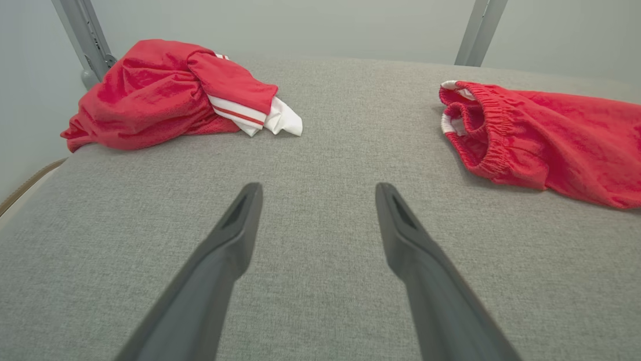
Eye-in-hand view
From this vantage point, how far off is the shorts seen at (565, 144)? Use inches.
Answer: About 9.4 in
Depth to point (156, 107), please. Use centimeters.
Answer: About 24.6 cm
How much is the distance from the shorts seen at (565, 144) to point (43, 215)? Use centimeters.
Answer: About 44.5 cm
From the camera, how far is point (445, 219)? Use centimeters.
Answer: About 22.8 cm
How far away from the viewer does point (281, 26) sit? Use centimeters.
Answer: About 71.5 cm
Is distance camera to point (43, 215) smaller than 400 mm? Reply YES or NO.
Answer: YES
